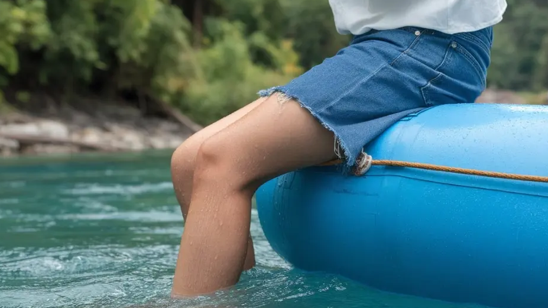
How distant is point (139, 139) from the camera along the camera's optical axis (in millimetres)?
12470

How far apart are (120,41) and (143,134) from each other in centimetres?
248

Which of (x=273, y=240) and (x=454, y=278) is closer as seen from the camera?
(x=454, y=278)

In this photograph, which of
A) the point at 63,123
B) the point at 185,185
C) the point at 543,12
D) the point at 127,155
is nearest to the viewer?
the point at 185,185

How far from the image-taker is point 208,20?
20638 mm

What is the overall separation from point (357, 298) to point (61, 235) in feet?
5.86

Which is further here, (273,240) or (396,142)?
(273,240)

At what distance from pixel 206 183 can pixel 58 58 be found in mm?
13851

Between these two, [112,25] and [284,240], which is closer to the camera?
[284,240]

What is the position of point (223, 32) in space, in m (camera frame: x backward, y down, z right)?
(-20.80, -3.65, -1.51)

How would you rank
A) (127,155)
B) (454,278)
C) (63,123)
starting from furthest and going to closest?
(63,123), (127,155), (454,278)

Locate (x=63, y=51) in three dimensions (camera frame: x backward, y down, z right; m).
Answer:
(-14.29, -2.12, -4.34)

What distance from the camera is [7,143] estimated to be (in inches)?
378

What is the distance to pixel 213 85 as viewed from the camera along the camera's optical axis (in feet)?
58.7

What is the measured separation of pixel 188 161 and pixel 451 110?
759 mm

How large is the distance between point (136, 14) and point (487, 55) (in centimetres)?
1314

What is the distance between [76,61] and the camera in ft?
47.6

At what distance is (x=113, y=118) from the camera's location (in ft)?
49.3

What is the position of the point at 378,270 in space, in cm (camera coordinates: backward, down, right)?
(-180, 30, 27)

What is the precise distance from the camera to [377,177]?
1.78 metres

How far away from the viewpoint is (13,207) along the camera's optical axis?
4.14 metres

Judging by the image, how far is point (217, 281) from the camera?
168 cm

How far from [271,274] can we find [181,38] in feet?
47.5
